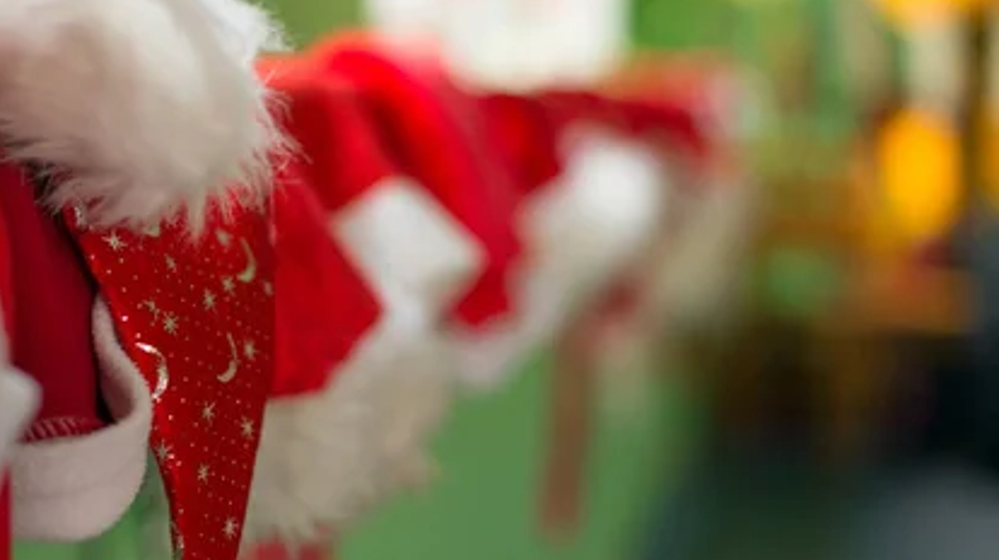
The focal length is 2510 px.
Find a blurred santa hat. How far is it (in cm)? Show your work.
Location: (336, 387)
Edge pixels: (302, 165), (341, 527)
Apparent size = sqrt((341 - 302)^2 + (527 - 165)^2) = 364 px
Actual size ≈ 18.0 cm
Distance from the camera = focal length * actual size / apparent size = 2510 * 18.0 / 364 = 124.1 cm
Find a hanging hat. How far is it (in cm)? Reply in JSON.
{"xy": [196, 430], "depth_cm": 109.5}
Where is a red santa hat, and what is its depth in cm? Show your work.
Location: (382, 358)
Edge pixels: (343, 527), (358, 97)
Apparent size = sqrt((358 - 343)^2 + (527 - 97)^2) = 430 px
Actual size ≈ 22.9 cm
Distance from the camera = focal length * actual size / apparent size = 2510 * 22.9 / 430 = 133.7 cm
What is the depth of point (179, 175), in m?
1.028
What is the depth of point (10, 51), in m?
1.003
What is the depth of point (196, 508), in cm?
109.8
